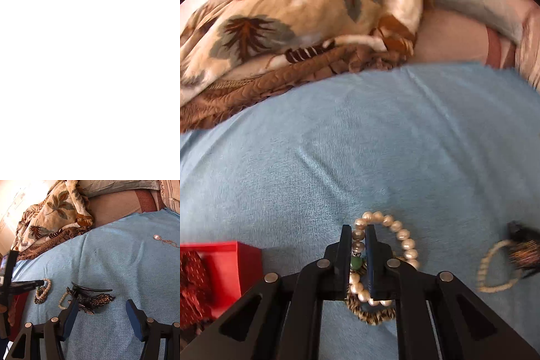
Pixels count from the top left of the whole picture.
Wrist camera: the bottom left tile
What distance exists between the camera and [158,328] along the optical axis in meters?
0.05

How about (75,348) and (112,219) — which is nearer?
(75,348)

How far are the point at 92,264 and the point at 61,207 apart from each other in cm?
33.7

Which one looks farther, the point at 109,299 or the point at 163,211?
the point at 163,211

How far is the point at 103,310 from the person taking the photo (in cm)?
16.0

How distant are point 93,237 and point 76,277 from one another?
0.19 meters

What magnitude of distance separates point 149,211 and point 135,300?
0.47 metres

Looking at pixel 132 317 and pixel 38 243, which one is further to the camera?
pixel 38 243

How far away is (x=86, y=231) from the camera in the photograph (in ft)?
1.47

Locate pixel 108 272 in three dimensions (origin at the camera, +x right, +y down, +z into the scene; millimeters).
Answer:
(41, 5, 213)

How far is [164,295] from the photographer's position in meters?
0.12

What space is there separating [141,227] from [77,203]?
0.904 ft

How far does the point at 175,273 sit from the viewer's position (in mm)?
130

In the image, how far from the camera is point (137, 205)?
355 mm

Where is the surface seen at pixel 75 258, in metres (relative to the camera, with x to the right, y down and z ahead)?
(-0.047, -0.037, 0.311)

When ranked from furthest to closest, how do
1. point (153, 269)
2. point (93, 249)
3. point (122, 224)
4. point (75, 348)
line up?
point (122, 224), point (93, 249), point (153, 269), point (75, 348)

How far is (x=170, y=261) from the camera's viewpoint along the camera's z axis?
150 mm

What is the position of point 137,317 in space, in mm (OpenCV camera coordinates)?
(42, 43, 70)

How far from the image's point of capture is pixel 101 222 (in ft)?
1.43

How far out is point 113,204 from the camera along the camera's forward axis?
375 millimetres

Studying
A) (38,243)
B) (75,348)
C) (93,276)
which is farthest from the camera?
(38,243)

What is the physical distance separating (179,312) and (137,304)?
78 mm

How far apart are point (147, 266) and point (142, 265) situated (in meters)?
0.01
